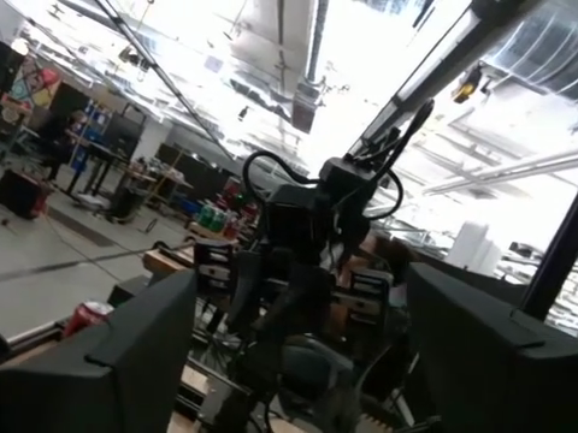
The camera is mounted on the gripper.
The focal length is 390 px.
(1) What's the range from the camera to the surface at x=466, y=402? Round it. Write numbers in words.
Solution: eight centimetres
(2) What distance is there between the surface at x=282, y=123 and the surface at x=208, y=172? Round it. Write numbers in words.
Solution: one hundred twenty-seven centimetres
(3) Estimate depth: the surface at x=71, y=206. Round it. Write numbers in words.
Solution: five hundred six centimetres
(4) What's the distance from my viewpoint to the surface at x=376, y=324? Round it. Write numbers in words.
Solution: thirty-three centimetres
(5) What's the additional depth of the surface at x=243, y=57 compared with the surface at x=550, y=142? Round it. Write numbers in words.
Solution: one hundred thirty-four centimetres
